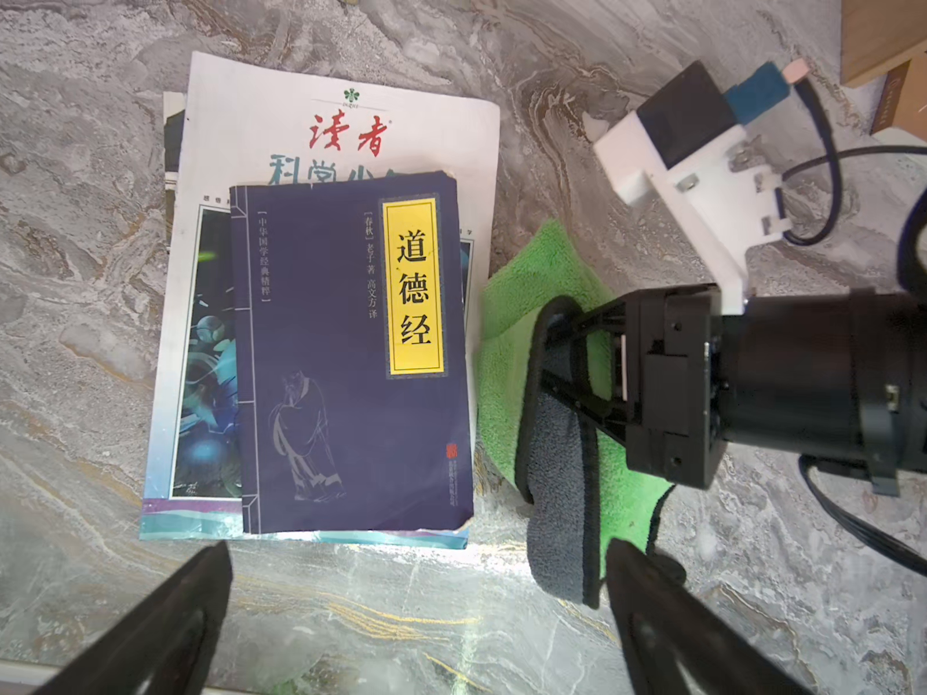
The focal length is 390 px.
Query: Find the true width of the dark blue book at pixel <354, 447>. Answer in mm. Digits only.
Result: 132
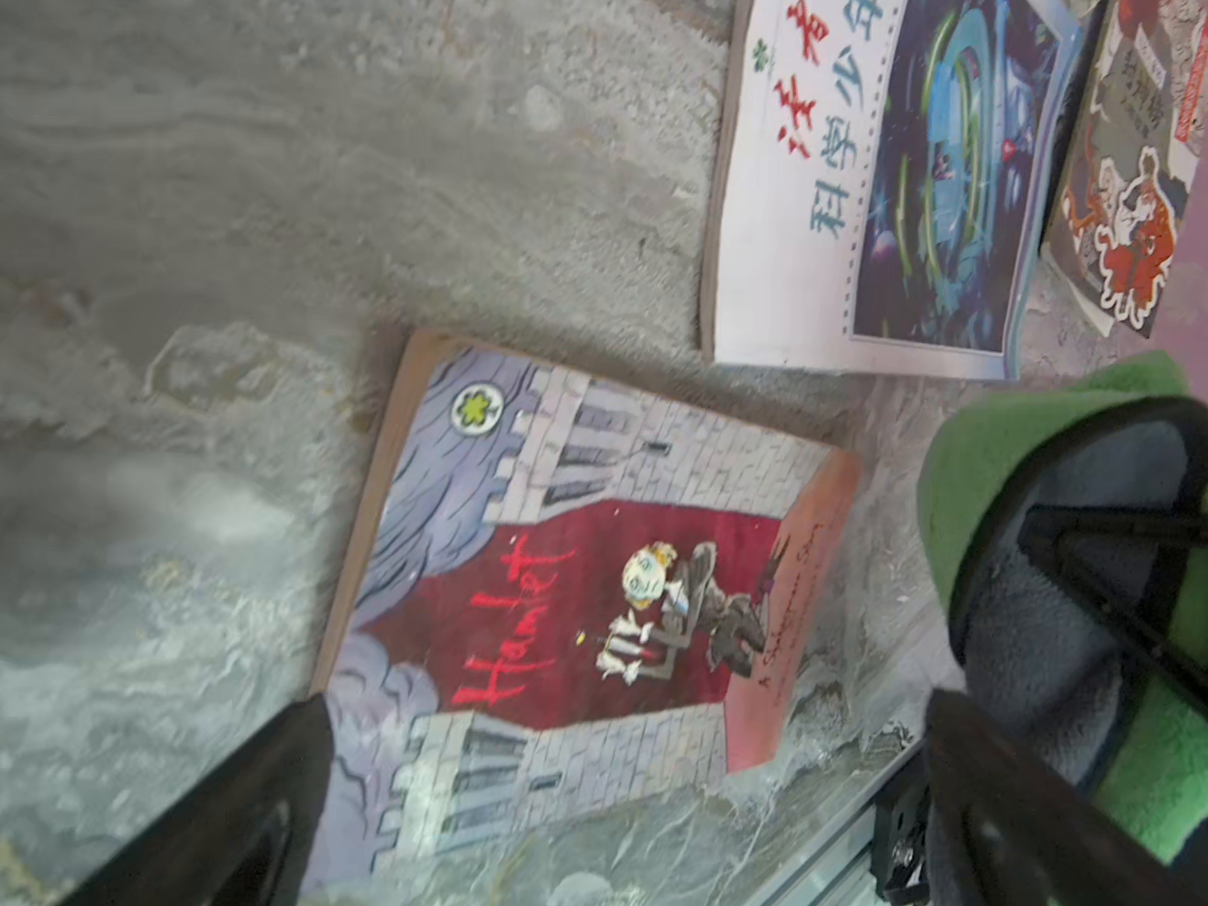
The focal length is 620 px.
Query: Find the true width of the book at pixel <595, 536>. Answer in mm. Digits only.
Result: 135
